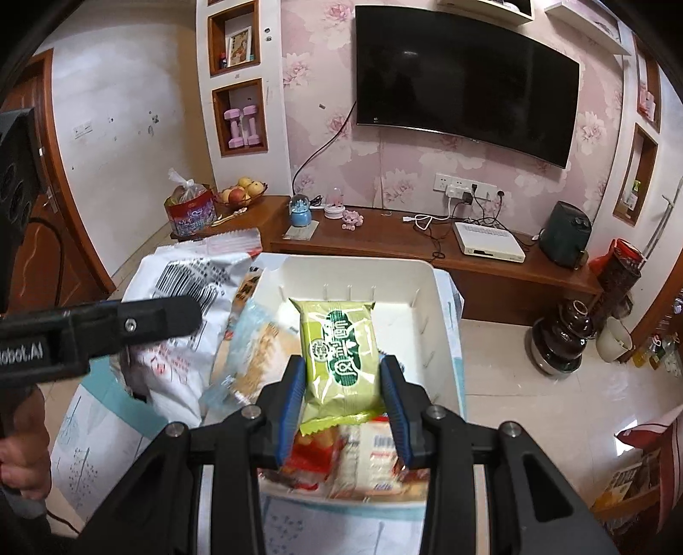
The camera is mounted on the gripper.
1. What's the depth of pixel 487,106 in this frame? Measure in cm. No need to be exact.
78 cm
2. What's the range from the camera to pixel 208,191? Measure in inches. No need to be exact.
38 in
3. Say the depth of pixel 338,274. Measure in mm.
397 mm
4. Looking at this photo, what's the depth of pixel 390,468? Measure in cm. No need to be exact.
19 cm
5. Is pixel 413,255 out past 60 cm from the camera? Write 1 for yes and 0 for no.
1
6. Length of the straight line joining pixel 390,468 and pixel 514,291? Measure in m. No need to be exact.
1.15 m
